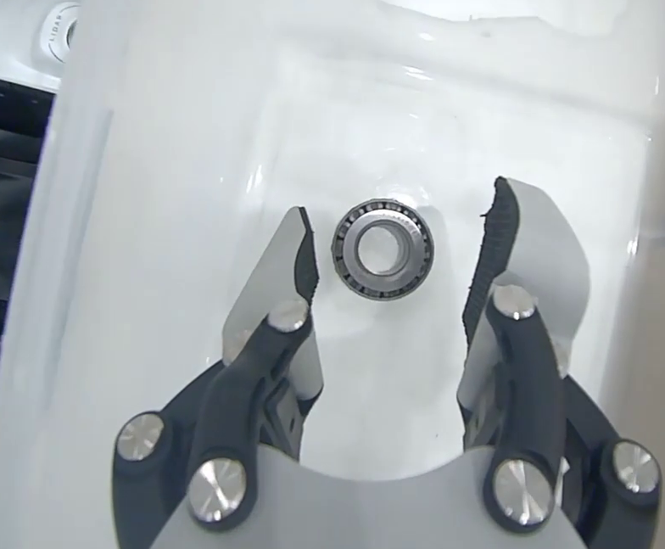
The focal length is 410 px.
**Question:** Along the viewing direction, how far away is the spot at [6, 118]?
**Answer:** 47.2 centimeters or so.

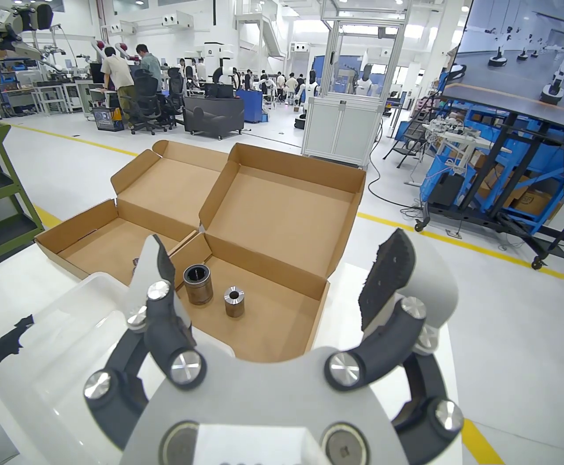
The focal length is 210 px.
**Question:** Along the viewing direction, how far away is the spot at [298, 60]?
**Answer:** 540.6 centimeters or so.

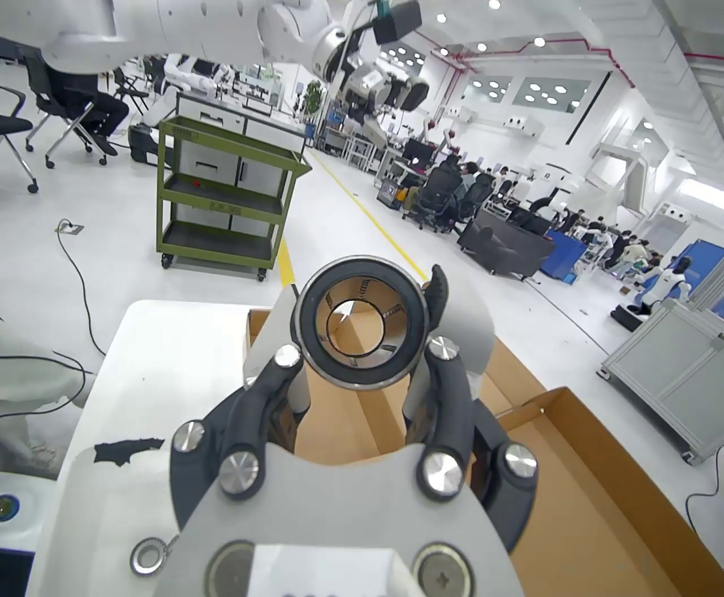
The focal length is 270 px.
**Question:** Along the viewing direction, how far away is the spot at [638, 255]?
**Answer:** 464.4 centimeters or so.

